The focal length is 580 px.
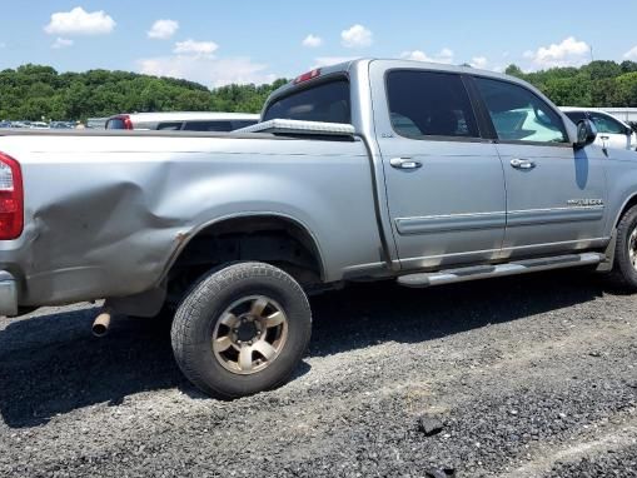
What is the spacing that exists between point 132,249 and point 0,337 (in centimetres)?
216

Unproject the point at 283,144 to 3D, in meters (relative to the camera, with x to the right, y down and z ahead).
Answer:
(-0.21, -0.58, 3.56)

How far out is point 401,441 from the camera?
2.85m

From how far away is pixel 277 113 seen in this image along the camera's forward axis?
5.27 meters

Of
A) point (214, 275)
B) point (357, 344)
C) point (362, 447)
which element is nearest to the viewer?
point (362, 447)

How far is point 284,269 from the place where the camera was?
393 cm

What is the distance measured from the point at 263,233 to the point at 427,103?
5.32 feet

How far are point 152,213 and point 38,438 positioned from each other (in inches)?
50.6

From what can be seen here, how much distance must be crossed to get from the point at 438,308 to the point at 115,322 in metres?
2.72

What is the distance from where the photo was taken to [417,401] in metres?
3.28

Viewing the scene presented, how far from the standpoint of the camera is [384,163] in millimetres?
3862

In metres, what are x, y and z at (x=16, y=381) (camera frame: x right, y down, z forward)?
(-1.91, 0.90, 3.73)

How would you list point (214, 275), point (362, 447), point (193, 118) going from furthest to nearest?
point (193, 118) → point (214, 275) → point (362, 447)

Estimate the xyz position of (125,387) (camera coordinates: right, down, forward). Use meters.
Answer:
(-1.19, 0.92, 3.64)

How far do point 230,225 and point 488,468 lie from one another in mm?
1905

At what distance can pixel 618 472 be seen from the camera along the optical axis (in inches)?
100

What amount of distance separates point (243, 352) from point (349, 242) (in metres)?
0.97

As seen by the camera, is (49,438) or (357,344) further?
(357,344)

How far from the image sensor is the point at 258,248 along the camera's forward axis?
12.4 ft

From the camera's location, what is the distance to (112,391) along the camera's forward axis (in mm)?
3593

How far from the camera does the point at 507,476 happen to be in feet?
8.34

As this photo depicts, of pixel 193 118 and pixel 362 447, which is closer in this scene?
pixel 362 447

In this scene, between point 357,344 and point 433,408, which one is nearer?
point 433,408
